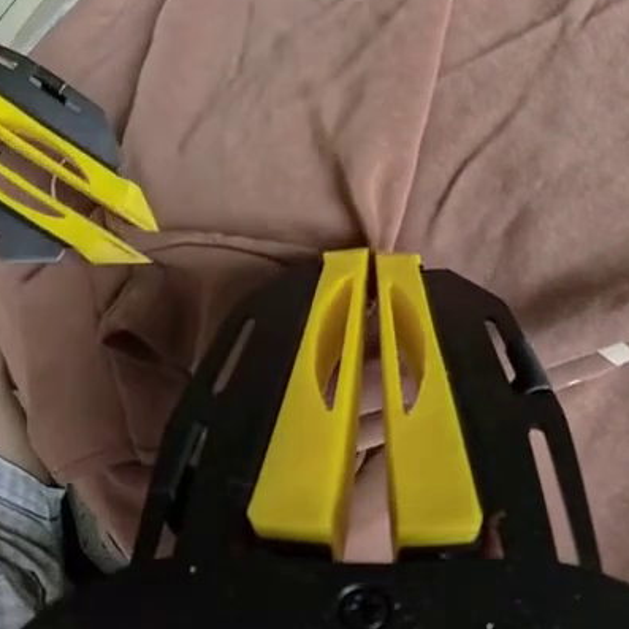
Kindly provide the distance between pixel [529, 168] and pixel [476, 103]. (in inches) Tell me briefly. Best guess: 2.3 inches.
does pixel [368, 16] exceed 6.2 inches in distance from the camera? yes
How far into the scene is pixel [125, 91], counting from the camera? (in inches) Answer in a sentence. I'd say 14.6 inches.
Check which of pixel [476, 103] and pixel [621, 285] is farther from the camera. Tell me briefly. Pixel [476, 103], I'd say.
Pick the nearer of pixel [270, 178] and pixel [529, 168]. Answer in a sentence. Pixel [529, 168] is nearer the lens.
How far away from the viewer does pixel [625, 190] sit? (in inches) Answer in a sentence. Its depth is about 8.3 inches.
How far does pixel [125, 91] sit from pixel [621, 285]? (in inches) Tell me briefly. About 17.0 inches, straight-line.
